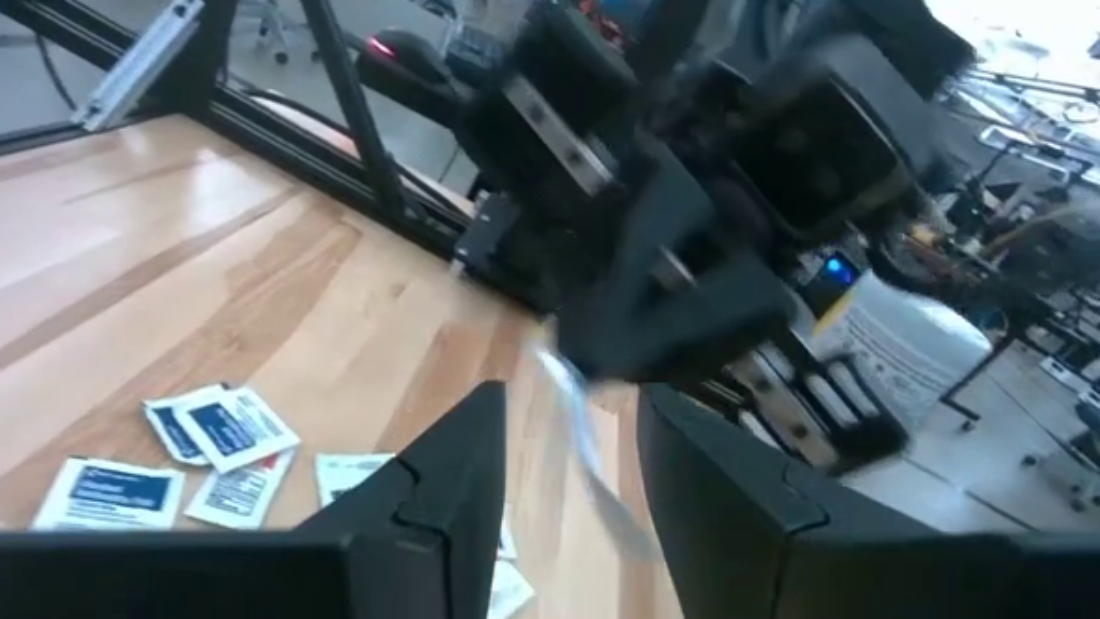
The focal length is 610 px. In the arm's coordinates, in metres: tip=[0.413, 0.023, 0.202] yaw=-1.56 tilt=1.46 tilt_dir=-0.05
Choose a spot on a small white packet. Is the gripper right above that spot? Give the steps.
Small white packet: pixel (107, 496)
Going straight down, the gripper lands: below the picture
Error right in the picture ≈ -0.106 m
Error up in the picture ≈ 0.109 m
Picture right, in the arm's axes = (cos(yaw), sin(yaw)) = (cos(-1.56), sin(-1.56)) = (0.011, -1.000)
Picture up, in the arm's axes = (-sin(yaw), cos(yaw)) = (1.000, 0.011)
Move = error right · picture right + error up · picture up = -0.106 · (0.011, -1.000) + 0.109 · (1.000, 0.011) = (0.108, 0.107) m
Goal = tip + move = (0.413, 0.023) + (0.108, 0.107) = (0.521, 0.130) m
Length of the move = √(0.108² + 0.107²) = 0.152 m
Lined up (within 0.02 m)? 0.152 ≥ 0.02, so no
